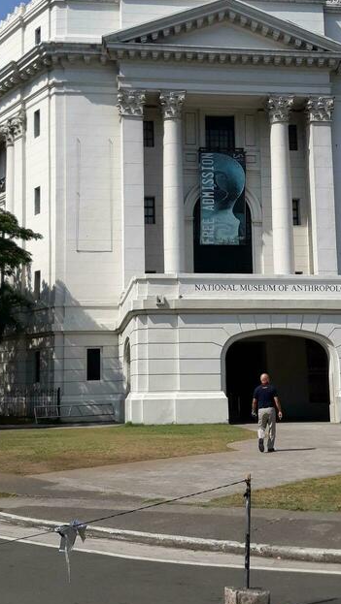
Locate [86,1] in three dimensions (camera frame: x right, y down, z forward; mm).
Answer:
(-4629, -16666, 48240)

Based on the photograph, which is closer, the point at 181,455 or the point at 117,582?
the point at 117,582

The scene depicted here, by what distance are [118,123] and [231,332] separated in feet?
55.1

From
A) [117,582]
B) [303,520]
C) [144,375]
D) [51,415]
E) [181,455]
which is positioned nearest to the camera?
[117,582]

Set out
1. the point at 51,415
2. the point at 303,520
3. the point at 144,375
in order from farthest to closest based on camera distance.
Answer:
the point at 51,415, the point at 144,375, the point at 303,520

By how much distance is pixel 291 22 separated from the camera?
47.9 meters

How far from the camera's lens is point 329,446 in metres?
23.6

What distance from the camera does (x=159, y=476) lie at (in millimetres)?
17995

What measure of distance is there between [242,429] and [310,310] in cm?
719

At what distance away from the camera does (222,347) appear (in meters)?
36.1

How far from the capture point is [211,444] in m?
24.7

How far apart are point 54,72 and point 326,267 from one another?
1813cm

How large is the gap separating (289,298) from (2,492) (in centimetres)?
2222

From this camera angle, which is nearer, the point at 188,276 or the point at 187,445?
the point at 187,445

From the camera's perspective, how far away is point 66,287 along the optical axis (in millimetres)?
46465

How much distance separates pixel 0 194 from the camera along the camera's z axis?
5706cm

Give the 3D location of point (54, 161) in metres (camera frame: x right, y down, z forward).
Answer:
(-6.20, -7.55, 47.17)

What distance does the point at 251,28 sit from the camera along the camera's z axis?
155ft

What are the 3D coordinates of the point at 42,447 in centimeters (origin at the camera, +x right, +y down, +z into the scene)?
(-364, 413, 2542)

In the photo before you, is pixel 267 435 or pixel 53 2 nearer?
pixel 267 435

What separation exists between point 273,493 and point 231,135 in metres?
37.5

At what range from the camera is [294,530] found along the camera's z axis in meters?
11.8

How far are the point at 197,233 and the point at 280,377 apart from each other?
943 cm
